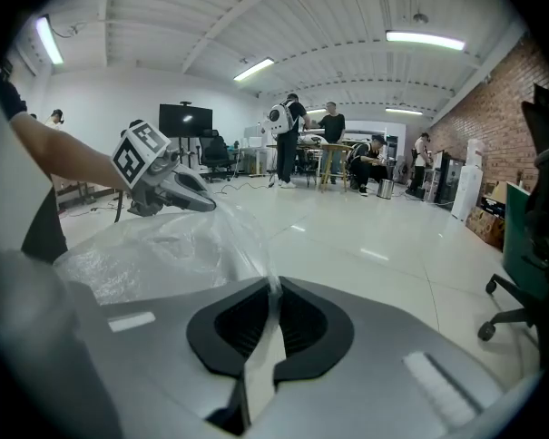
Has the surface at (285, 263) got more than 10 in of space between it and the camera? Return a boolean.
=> True
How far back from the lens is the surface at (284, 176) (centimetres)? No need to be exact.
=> 214 cm
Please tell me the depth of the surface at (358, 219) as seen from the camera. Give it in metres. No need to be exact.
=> 1.02 m
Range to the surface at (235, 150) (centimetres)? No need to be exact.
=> 340 cm
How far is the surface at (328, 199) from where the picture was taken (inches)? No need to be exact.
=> 62 in
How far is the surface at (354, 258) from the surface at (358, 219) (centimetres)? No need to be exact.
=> 57 cm
